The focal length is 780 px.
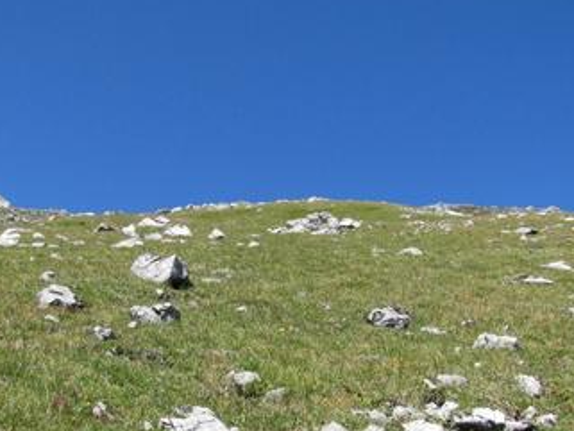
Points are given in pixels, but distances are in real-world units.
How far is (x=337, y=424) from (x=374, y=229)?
1324 inches

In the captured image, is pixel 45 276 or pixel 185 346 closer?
pixel 185 346

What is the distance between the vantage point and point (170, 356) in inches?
636

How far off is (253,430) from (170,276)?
38.5ft

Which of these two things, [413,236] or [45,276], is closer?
[45,276]

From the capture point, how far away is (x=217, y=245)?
36.3 meters

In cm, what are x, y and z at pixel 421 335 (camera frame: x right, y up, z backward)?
(341, -307, -1993)

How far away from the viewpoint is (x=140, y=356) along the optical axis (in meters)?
15.8

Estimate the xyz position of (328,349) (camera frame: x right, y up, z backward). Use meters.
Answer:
(0.95, -3.12, -18.02)

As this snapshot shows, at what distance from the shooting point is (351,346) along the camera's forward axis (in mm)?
18394

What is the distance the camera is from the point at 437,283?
91.5 feet

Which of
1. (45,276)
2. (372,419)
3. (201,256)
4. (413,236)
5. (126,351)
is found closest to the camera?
(372,419)

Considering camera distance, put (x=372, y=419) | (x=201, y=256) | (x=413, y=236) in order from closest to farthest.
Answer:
(x=372, y=419)
(x=201, y=256)
(x=413, y=236)

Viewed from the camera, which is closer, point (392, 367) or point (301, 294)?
point (392, 367)

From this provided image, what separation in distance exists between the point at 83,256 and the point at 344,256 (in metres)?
11.3

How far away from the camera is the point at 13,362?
13.6m

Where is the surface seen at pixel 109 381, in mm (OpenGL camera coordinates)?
(-3155, -2962, -13594)

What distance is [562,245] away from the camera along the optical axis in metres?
39.2

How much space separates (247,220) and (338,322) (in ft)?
115

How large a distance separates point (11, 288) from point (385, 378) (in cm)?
1063

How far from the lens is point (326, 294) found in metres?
25.2

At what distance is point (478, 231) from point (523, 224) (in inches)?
209

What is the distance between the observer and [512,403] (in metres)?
14.8
